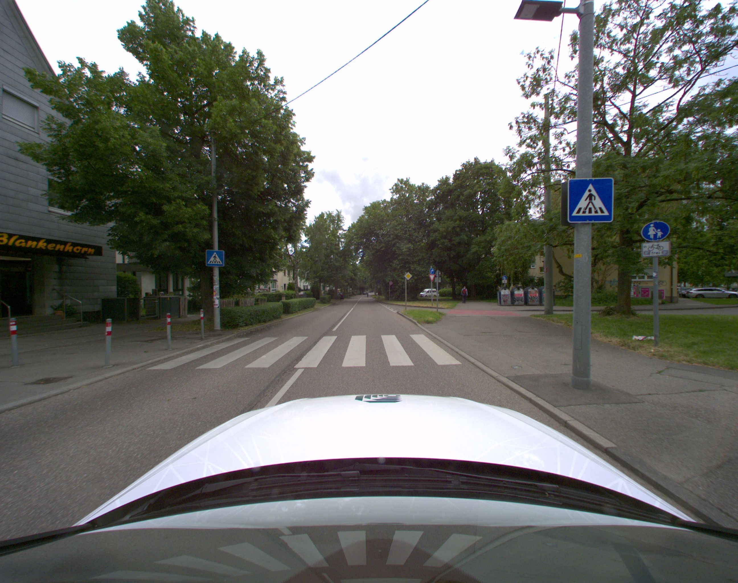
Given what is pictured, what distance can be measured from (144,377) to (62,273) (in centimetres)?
1075

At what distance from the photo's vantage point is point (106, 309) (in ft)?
41.9

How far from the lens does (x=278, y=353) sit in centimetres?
704

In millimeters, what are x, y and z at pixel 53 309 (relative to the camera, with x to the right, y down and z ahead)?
(-12799, 760, 11019)

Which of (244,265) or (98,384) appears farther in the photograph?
(244,265)

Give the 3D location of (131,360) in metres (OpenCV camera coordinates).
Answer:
(-5.41, 1.56, 6.16)

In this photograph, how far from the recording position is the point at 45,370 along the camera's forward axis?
5351 mm

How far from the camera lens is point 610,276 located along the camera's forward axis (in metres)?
28.0

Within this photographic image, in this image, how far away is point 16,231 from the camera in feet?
32.5

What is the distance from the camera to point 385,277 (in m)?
40.7

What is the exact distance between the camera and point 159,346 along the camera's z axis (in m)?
7.82

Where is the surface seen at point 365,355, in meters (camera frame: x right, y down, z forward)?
(-0.21, 1.58, 6.74)

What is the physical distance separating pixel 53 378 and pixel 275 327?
298 inches

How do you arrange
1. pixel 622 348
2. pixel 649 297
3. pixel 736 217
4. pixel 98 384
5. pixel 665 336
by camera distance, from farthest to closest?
pixel 649 297 > pixel 736 217 > pixel 665 336 > pixel 622 348 > pixel 98 384

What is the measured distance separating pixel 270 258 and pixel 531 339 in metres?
14.1

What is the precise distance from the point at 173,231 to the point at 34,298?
10952 millimetres

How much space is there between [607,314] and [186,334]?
15.7 meters

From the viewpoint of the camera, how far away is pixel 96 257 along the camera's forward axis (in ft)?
41.8

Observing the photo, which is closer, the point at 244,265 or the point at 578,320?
the point at 578,320

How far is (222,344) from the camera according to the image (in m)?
8.46

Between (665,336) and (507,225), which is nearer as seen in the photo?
(665,336)

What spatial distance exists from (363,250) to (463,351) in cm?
3718

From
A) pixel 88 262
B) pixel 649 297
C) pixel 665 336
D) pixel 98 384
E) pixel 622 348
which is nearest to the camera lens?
pixel 98 384
